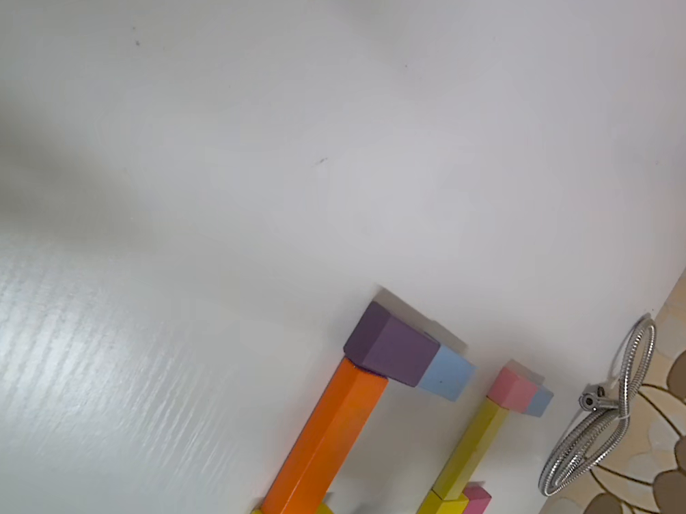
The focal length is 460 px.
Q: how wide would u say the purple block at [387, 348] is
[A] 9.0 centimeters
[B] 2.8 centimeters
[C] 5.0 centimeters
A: [B]
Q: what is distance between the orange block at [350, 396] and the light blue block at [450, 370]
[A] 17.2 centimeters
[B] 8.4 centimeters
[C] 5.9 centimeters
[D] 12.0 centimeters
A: [B]
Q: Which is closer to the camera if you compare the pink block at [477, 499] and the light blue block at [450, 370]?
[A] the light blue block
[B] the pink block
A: [A]
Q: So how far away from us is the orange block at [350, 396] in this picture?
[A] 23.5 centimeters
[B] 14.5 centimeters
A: [A]
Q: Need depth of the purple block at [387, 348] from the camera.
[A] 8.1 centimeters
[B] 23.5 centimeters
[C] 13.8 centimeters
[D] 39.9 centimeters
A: [B]
